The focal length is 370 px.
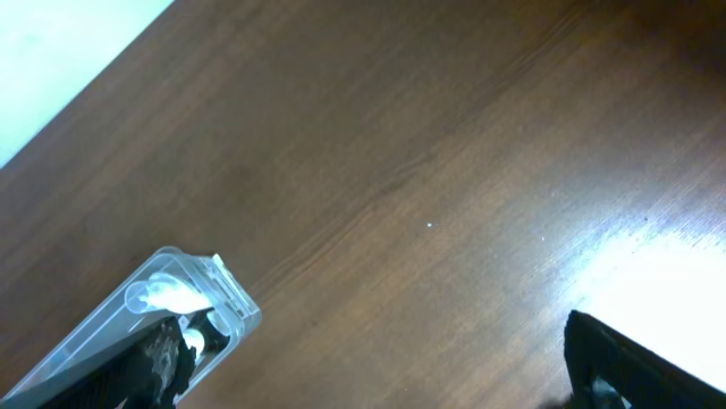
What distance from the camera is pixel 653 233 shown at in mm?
422

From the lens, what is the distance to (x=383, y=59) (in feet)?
1.58

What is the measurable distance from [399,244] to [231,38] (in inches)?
14.50

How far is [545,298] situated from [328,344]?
0.27m

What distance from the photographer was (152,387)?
8.3 cm

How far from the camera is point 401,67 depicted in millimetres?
478

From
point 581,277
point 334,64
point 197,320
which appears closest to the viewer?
point 197,320

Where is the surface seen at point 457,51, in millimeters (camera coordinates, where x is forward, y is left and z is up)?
(471, -126, 194)

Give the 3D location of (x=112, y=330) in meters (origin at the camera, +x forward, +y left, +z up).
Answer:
(0.433, 0.293, -0.150)

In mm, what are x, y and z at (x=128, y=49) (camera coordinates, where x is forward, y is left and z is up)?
(533, 338, 225)

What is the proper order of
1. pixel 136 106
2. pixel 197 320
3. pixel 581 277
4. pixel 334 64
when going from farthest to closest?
pixel 136 106
pixel 334 64
pixel 581 277
pixel 197 320

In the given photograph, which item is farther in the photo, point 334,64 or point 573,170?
point 334,64

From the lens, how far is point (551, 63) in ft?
1.49

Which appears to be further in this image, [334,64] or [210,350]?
[334,64]

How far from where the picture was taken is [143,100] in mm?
523

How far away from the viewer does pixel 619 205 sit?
42.9 centimetres

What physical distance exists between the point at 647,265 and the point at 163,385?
505 millimetres

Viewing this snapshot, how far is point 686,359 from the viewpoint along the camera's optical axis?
1.334 feet

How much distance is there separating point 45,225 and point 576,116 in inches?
28.85

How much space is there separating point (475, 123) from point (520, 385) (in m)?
0.32

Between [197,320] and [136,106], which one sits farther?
[136,106]

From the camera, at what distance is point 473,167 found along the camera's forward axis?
455 mm

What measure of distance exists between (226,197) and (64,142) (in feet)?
0.88
